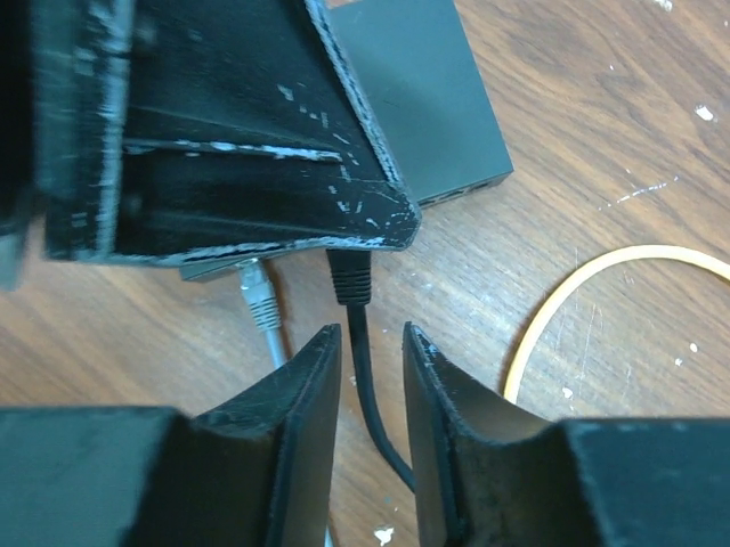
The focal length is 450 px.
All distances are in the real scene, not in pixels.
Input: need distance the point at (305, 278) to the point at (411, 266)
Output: 5.3 centimeters
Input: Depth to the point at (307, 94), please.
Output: 8.9 centimeters
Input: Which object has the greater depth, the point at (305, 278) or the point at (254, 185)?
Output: The point at (305, 278)
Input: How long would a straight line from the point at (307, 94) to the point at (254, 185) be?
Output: 2.1 centimeters
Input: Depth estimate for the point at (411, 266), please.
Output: 22.5 centimeters
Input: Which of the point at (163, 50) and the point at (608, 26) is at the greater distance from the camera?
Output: The point at (608, 26)
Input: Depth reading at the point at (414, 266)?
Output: 22.5 centimeters
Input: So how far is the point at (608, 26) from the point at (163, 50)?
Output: 24.2 centimeters
